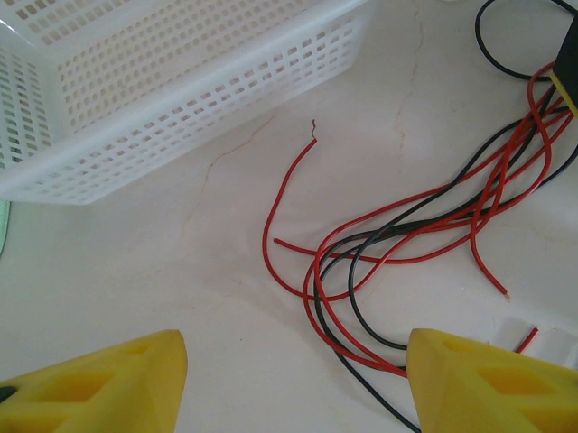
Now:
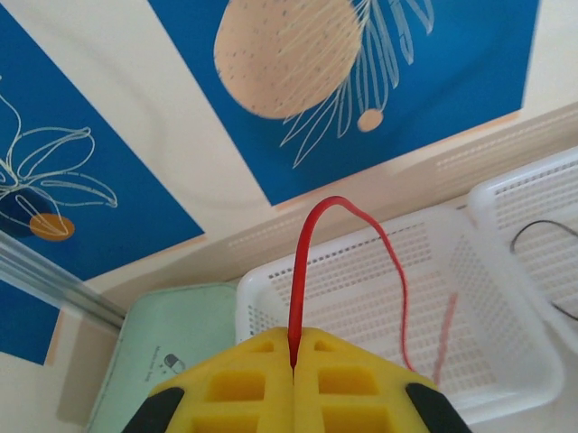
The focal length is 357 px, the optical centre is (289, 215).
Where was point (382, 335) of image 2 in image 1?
[189, 48]
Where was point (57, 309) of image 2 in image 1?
out of view
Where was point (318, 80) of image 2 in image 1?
out of view
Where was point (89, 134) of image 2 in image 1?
out of view
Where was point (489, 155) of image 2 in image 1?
out of view
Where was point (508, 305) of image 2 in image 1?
out of view
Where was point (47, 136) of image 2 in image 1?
out of view
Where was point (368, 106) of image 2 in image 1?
out of view
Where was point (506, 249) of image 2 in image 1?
out of view
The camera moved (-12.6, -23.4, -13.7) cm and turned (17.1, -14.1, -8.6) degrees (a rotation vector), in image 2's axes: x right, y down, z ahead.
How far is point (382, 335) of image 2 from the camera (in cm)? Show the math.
Same point in image 1: (189, 48)
Lens distortion: small
Without the rotation = (189, 48) rotated by (-17.1, 14.1, 8.6) degrees = (300, 163)
Parallax in y = 163 − 335 = -172 px
Pixels from centre = 163 − 215 = -52 px
Depth = (focal length × move down − pixels from centre × move ahead) ÷ parallax = (357 × (-23.4) − (-52) × (-13.7)) ÷ (-172) = (-8353.8 − 712.4) ÷ (-172) = -9066.2 ÷ (-172) = 52.7 cm
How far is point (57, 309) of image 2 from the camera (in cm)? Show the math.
Same point in image 1: out of view, so can't triangulate
Depth by eye ≈ 61.0 cm
